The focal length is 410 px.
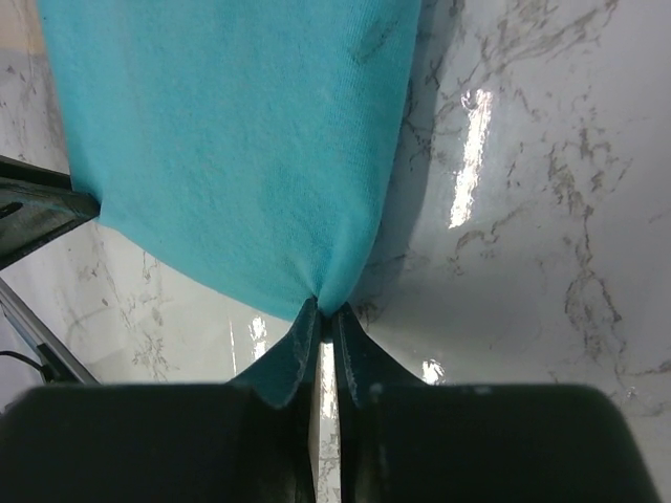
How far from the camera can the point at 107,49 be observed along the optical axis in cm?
17.8

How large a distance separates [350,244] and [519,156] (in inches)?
2.10

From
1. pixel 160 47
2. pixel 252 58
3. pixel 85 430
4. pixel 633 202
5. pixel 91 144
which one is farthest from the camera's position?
pixel 91 144

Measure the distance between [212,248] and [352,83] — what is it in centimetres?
9.8

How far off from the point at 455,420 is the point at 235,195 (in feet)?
0.445

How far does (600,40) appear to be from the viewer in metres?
0.080

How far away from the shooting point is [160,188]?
183 mm

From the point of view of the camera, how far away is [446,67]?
0.101m

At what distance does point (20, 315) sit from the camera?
0.604m

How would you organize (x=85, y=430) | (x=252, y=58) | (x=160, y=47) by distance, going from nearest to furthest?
(x=85, y=430) → (x=252, y=58) → (x=160, y=47)

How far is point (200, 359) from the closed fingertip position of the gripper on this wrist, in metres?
0.134

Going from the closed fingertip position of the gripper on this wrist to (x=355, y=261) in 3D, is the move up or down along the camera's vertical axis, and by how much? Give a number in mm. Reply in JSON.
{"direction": "up", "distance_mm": 18}

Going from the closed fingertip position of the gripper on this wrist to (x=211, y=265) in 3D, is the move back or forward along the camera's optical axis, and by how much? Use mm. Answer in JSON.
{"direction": "forward", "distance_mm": 31}

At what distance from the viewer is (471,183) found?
10.6 cm

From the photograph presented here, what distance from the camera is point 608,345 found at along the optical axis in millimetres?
97

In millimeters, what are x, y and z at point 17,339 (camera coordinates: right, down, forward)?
(-536, 147, 687)

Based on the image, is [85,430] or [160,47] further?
[160,47]

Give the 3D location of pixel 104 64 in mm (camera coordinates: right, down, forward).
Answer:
(-103, -85, 183)

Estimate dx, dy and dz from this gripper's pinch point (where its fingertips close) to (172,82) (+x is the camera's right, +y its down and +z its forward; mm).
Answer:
(-60, -87, 9)

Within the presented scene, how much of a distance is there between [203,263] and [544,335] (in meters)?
0.138

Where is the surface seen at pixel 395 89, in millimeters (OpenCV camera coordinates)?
(16, -42, 105)

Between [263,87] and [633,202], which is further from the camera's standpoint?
[263,87]

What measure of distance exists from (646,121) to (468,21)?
43mm

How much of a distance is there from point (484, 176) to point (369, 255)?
0.046m

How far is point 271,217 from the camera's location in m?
0.146

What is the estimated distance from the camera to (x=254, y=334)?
0.652 ft

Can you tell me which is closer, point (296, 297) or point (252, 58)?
point (252, 58)
